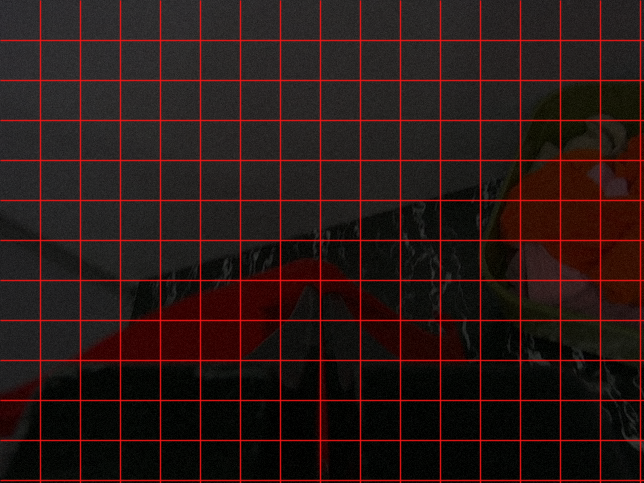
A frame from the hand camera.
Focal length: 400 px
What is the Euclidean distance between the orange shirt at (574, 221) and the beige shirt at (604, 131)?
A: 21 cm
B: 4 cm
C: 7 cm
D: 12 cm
A
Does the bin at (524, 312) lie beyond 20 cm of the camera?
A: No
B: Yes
B
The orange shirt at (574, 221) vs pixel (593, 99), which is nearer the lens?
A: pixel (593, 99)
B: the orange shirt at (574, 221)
B
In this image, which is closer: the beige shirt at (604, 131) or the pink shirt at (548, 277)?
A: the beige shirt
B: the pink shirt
B
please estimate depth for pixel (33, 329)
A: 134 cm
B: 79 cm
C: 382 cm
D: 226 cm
B
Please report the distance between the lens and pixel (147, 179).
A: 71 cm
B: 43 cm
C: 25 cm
A
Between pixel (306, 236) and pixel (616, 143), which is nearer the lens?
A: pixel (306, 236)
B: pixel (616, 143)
B
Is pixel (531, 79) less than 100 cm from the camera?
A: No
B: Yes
B
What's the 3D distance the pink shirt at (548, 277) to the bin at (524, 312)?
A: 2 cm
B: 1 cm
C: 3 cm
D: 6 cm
D
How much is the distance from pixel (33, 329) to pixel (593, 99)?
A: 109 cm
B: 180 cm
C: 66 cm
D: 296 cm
A
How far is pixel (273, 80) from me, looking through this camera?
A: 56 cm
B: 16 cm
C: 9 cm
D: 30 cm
A
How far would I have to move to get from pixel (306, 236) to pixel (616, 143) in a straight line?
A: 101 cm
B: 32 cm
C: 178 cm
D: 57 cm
D
